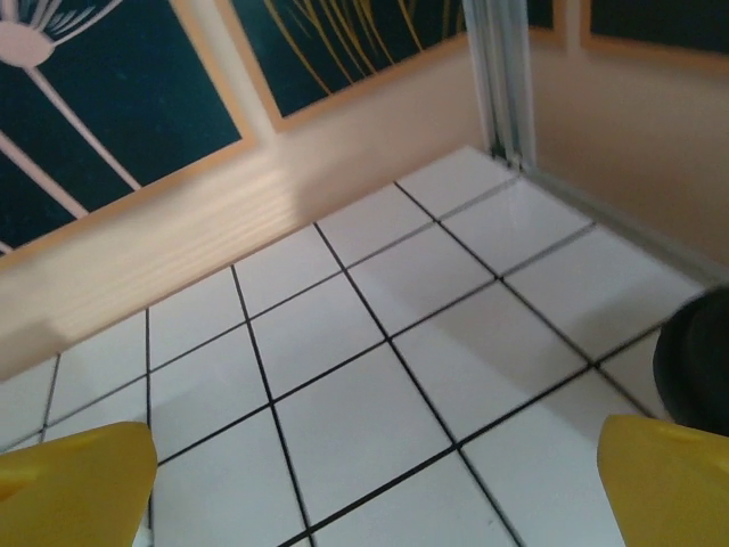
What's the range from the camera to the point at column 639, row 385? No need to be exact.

0.26 meters

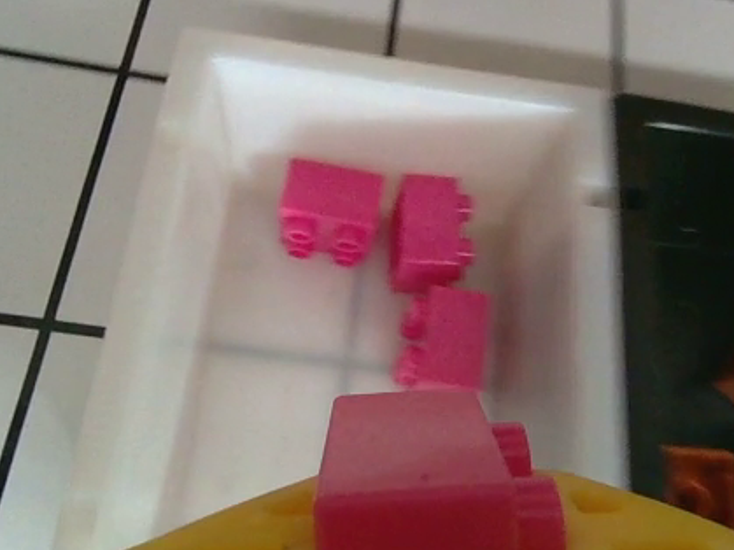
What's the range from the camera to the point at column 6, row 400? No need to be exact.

0.23 meters

